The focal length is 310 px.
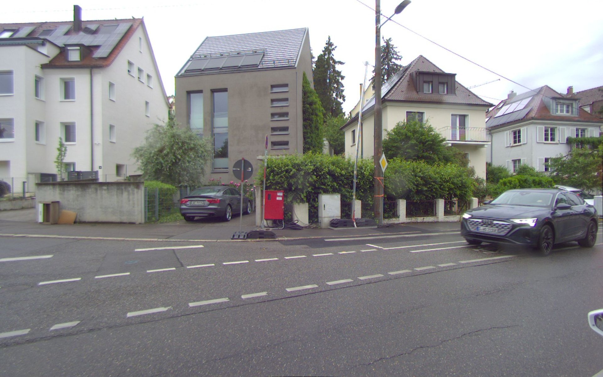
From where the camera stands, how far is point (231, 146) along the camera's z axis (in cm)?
1889

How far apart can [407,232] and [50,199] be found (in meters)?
13.0

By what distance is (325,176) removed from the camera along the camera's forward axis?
462 inches

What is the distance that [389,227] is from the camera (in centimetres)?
1142

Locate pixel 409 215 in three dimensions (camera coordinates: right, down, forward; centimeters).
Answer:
(470, 106, 1376)

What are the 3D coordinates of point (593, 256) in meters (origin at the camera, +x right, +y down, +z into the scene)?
(6.93, 1.50, 7.40)

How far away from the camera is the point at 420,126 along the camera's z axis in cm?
1992

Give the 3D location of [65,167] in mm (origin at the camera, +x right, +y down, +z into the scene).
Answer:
(-17239, -1583, 22363)

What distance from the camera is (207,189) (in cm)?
1182

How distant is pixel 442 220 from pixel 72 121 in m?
25.2

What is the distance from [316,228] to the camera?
11538 millimetres

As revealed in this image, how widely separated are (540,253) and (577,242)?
3.13 metres

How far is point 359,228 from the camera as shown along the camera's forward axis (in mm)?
10762

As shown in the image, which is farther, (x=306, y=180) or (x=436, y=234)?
(x=306, y=180)

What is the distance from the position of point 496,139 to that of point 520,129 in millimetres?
3215

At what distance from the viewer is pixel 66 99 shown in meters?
21.9

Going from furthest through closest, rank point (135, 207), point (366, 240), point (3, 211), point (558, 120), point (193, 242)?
point (558, 120) → point (3, 211) → point (135, 207) → point (366, 240) → point (193, 242)

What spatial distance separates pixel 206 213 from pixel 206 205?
39cm

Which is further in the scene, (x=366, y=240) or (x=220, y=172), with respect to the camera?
(x=220, y=172)

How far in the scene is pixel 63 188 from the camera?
38.5 feet

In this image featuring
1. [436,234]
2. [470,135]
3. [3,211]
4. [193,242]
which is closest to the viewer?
[193,242]

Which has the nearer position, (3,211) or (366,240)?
(366,240)

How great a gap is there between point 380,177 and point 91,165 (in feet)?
66.6
